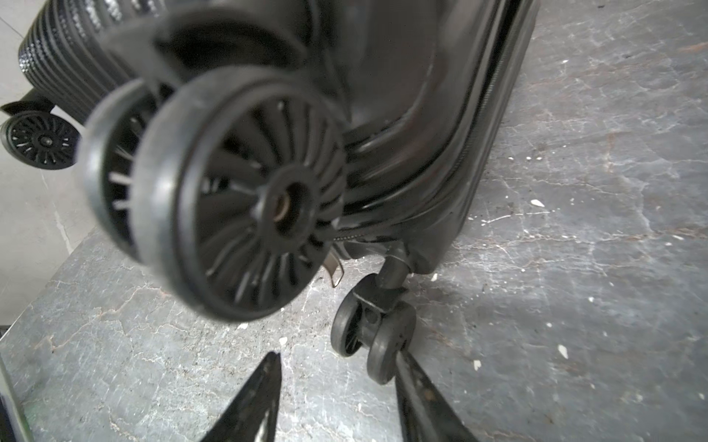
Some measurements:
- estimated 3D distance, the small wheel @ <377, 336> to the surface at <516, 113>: 10 inches
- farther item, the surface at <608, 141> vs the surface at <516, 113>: the surface at <516, 113>
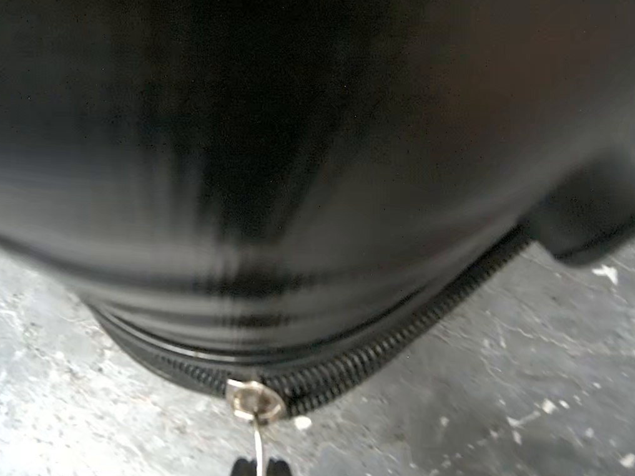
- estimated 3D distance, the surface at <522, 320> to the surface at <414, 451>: 3 inches
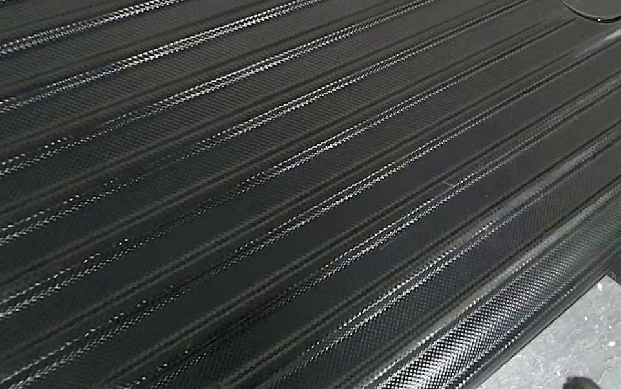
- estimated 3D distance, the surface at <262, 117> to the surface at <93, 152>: 2 inches
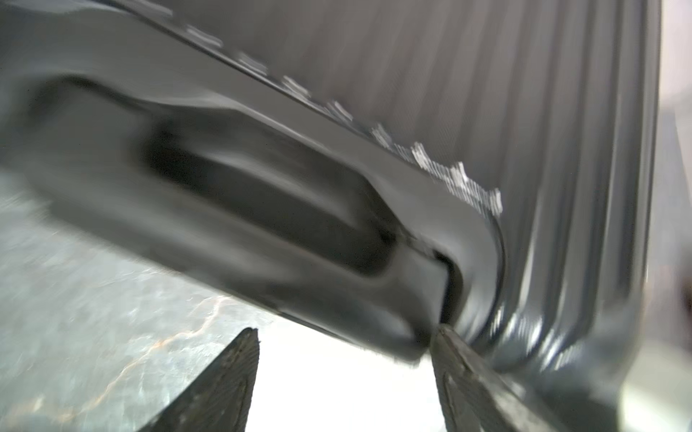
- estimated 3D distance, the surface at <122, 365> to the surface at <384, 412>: 11 inches
